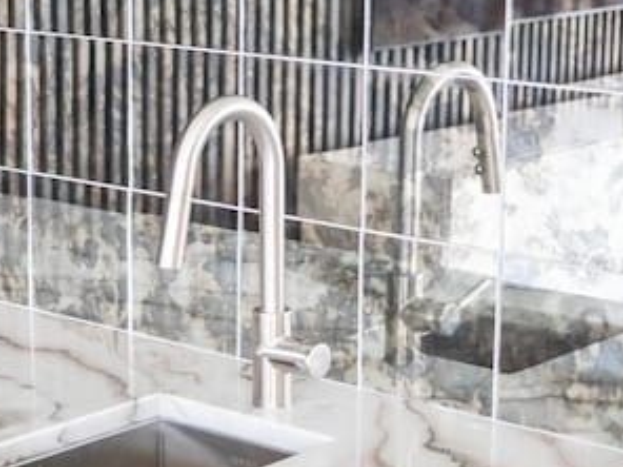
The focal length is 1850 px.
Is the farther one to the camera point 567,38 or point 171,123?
point 171,123

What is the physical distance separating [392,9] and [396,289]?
312 mm

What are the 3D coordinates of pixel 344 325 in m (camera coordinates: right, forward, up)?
(0.04, 2.13, -0.11)

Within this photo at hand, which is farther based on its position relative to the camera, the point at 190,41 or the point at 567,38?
the point at 190,41

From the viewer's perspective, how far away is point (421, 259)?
2.05 meters

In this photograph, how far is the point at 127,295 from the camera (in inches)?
93.4

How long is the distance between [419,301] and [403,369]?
0.28 ft

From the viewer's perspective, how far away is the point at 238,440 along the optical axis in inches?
79.7

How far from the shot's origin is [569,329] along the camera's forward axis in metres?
1.93

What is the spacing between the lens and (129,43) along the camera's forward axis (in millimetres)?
2317

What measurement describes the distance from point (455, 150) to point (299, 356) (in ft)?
0.93

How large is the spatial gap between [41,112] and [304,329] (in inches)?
20.7

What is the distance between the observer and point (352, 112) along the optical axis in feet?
6.83

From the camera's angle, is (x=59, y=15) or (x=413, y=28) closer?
(x=413, y=28)

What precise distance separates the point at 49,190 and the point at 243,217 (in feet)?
1.14

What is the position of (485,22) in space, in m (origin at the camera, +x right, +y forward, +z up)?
(0.18, 1.96, 0.22)

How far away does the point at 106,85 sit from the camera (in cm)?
236

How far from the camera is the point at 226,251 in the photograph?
7.42 ft

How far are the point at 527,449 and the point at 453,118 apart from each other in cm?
36

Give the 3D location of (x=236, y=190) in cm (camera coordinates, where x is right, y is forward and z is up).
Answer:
(-9, 224, 5)

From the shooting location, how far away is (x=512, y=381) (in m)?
1.99
